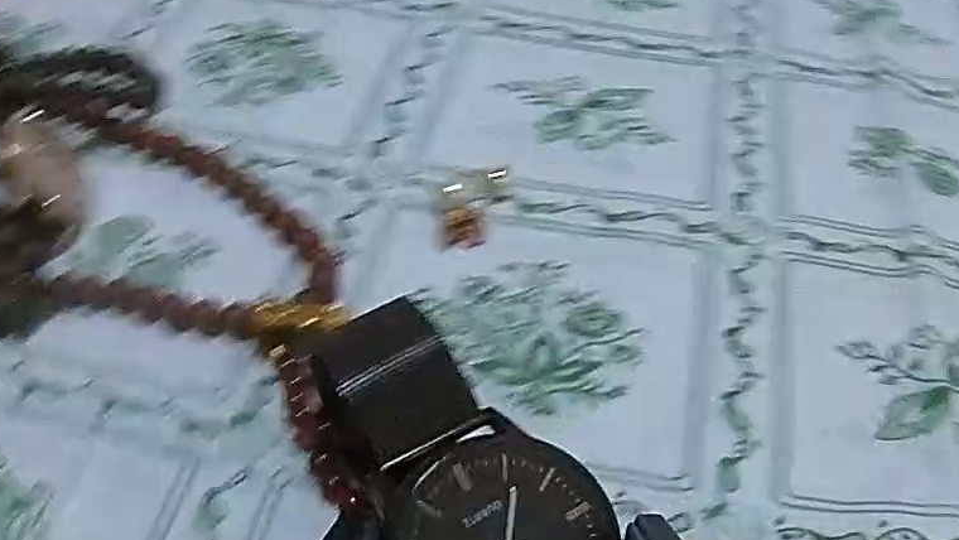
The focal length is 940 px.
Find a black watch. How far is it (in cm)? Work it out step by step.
Pixel: (495, 528)
Opposite edges: (382, 535), (561, 450)
Span in the image = sqrt((561 - 382)^2 + (535 - 450)^2) = 198 px
Real span: about 2.9 cm
Distance from the camera = focal length * real span / span in the image = 940 * 2.9 / 198 = 13.8 cm
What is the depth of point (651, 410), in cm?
19.6
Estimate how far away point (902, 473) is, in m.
0.186
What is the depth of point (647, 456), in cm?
18.9
